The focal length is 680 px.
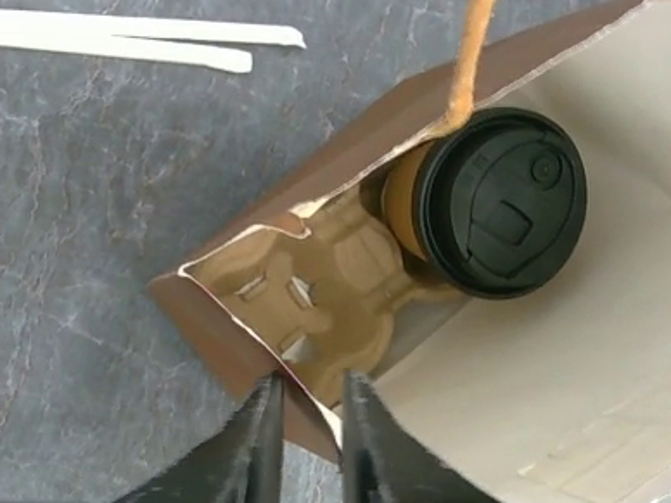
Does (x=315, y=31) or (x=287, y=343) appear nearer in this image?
(x=287, y=343)

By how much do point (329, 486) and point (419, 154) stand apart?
208 mm

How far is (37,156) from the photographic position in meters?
0.394

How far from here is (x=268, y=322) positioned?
1.223 ft

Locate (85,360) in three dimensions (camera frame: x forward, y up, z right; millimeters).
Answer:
(376, -62, -142)

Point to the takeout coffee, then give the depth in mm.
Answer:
(502, 201), 307 mm

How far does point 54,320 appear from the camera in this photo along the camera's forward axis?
376 millimetres

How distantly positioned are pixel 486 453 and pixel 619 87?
0.156 meters

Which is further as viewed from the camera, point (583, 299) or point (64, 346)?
point (64, 346)

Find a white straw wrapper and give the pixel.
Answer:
(63,40)

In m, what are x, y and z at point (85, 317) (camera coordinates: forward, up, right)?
(0.381, -0.038, -0.143)

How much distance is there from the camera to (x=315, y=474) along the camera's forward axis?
40.2 centimetres

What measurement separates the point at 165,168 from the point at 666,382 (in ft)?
0.980

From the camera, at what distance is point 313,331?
1.235 feet

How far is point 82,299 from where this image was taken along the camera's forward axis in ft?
1.256

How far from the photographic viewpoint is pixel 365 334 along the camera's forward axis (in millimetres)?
381

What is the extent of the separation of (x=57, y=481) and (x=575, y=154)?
1.027 feet

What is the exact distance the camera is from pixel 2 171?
1.265 feet

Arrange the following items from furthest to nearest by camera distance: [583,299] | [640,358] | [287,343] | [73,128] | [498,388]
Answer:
1. [73,128]
2. [287,343]
3. [583,299]
4. [498,388]
5. [640,358]

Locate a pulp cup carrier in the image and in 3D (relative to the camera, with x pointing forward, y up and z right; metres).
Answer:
(334, 275), at (0.382, -0.014, -0.001)
